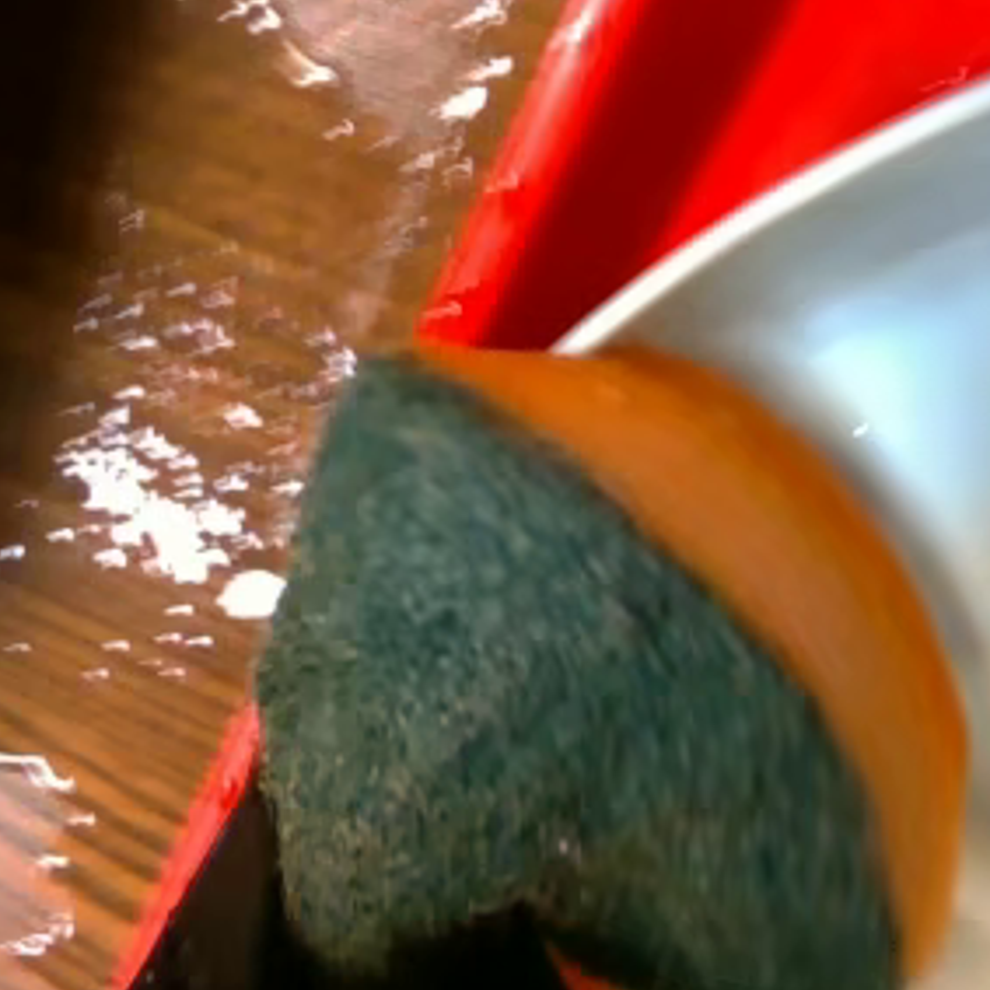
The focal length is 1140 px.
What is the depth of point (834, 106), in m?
0.087
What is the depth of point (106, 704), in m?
0.131
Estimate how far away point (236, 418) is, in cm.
11.3
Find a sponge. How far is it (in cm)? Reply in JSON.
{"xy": [610, 694], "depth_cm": 7.6}
